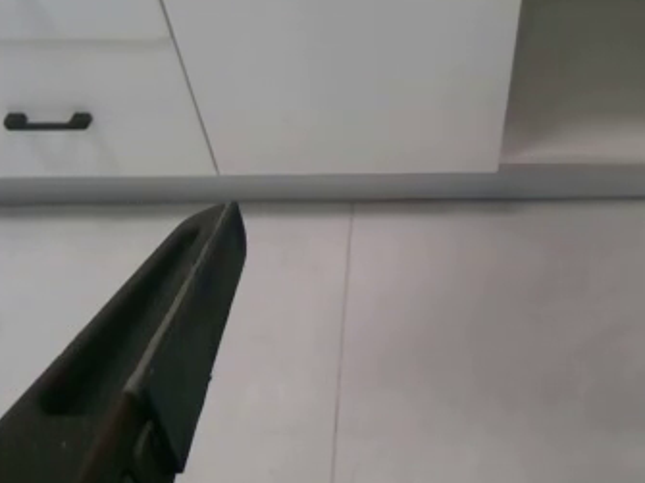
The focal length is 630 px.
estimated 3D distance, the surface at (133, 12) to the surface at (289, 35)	162mm
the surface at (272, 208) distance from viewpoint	960mm
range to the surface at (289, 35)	703mm
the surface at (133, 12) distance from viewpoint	704mm
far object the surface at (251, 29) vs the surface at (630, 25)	the surface at (630, 25)
